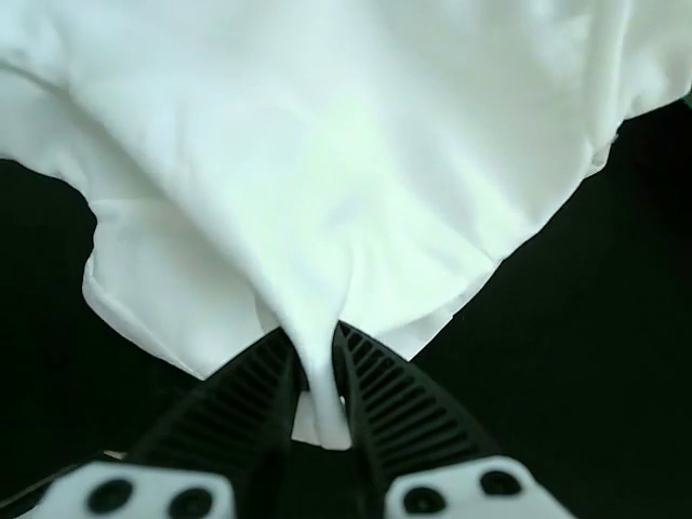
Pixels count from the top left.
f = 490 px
Would you say the spot at pixel (524, 435) or the spot at pixel (167, 224) is farther from the camera?
=> the spot at pixel (524, 435)
Report the depth value at the spot at pixel (70, 196).
=> 17.9 centimeters
Distance of the spot at pixel (409, 429) from the lens?
=> 9.1 centimeters
Need depth of the spot at pixel (501, 149) from the camera.
=> 17.4 centimeters
What's the camera depth reading for the spot at pixel (490, 98)?
=> 17.1 centimeters
From this vantage point, how far off is the spot at pixel (452, 203)?
=> 17.5 centimeters
In three-dimensional space, how far apart are the spot at pixel (501, 149) and the spot at pixel (490, 98)?
=> 1.8 centimeters
